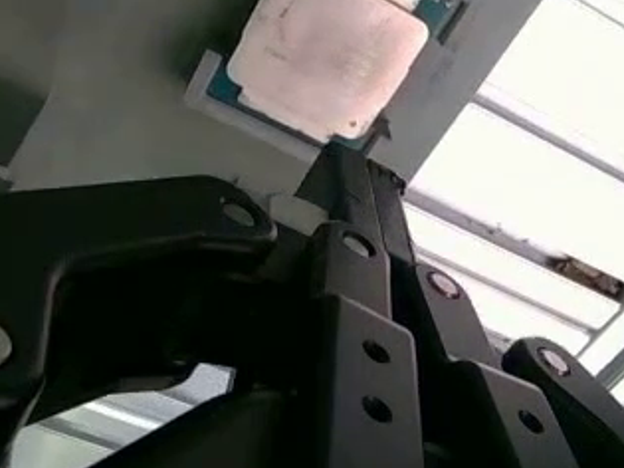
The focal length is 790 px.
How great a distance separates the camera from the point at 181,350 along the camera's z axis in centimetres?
11.1

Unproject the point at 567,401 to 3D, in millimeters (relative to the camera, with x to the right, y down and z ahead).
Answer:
(37, 24, 113)

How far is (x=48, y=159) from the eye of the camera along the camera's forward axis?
0.24 meters

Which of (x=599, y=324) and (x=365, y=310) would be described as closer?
(x=365, y=310)

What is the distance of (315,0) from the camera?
0.20 metres

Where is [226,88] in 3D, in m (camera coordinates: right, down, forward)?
(-0.023, -0.040, 0.213)

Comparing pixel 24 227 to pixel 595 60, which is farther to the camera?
pixel 595 60

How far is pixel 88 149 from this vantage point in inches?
9.25

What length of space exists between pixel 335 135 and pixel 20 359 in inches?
6.21

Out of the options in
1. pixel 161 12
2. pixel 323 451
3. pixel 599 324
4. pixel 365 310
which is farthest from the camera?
pixel 599 324

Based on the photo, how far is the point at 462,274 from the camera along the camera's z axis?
0.28 meters

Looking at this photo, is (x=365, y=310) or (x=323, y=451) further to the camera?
(x=365, y=310)

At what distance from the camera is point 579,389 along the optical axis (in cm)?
11.7

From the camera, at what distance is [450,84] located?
0.23 meters

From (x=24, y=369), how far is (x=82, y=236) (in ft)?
0.08

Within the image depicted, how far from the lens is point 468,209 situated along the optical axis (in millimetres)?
259

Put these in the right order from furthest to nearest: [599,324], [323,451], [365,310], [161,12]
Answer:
[599,324], [161,12], [365,310], [323,451]

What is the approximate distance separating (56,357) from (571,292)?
0.726ft

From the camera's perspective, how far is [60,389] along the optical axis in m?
0.10

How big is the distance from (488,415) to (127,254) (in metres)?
0.05

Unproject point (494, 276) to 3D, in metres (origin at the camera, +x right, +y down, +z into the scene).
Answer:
(0.064, 0.015, 0.277)

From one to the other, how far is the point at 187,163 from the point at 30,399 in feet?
0.56

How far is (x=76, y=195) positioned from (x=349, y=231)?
0.05 meters
